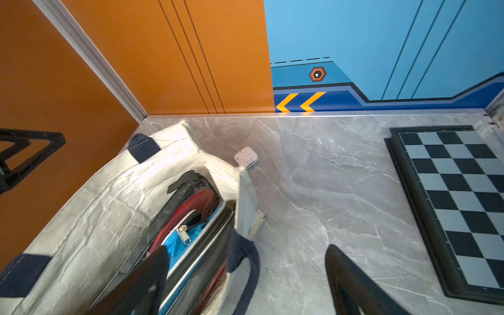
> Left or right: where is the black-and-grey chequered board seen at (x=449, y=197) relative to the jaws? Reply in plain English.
The side of the gripper that the black-and-grey chequered board seen at (x=449, y=197) is on is the right.
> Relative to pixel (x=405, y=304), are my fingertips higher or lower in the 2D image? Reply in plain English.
In the 2D image, the fingertips appear higher than pixel (x=405, y=304).
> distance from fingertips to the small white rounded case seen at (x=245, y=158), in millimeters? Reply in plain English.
The gap between the jaw tips and the small white rounded case seen at (x=245, y=158) is about 431 millimeters.
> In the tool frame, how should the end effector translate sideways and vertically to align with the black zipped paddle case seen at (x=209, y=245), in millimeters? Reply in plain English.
To line the gripper up with the black zipped paddle case seen at (x=209, y=245) in its own frame, it should move 54 millimeters left and 129 millimeters down.
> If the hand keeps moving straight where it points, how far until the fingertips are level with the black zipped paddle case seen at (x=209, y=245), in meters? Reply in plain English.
Along where the gripper points, the separation between its tips and the black zipped paddle case seen at (x=209, y=245) is 0.105 meters.
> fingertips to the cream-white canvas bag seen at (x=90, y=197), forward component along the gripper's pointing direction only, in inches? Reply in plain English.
The gripper's remaining advance to be level with the cream-white canvas bag seen at (x=90, y=197) is 5.3 inches.
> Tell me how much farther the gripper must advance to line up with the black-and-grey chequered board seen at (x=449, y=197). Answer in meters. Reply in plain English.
Projected onto the approach axis, the distance from the fingertips to the black-and-grey chequered board seen at (x=449, y=197) comes to 0.203 meters.
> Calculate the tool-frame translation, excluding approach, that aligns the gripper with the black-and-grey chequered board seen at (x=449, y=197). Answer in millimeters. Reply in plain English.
The in-plane displacement from the gripper axis to the black-and-grey chequered board seen at (x=449, y=197) amounts to 378 millimeters right and 126 millimeters down.
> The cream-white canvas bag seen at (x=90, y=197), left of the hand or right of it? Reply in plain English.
For alignment with the cream-white canvas bag seen at (x=90, y=197), the direction of travel is left.
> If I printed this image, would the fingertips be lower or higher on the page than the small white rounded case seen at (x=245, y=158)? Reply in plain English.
In the image, the fingertips appear lower than the small white rounded case seen at (x=245, y=158).
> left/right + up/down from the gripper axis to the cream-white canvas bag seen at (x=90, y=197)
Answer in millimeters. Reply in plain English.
The in-plane displacement from the gripper axis to the cream-white canvas bag seen at (x=90, y=197) amounts to 224 millimeters left and 75 millimeters down.
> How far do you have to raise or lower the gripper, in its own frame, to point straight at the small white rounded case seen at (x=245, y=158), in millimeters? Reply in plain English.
In the gripper's own frame, the vertical correction needed to align with the small white rounded case seen at (x=245, y=158) is 155 millimeters down.
